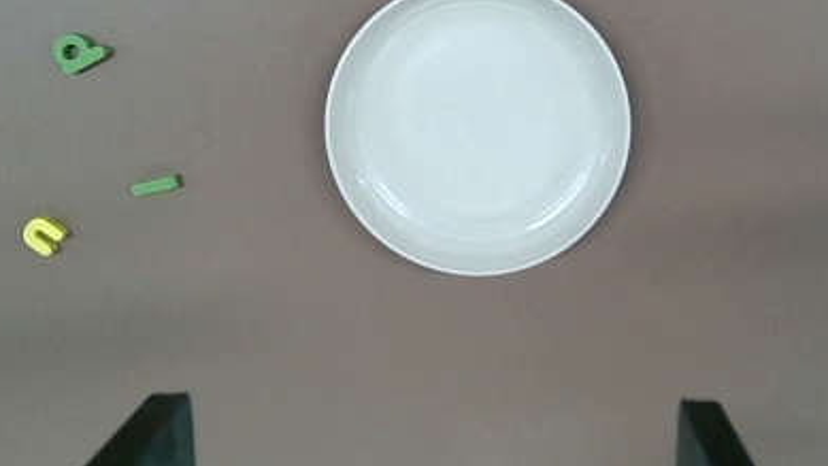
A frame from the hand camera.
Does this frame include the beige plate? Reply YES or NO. YES
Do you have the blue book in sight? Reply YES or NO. NO
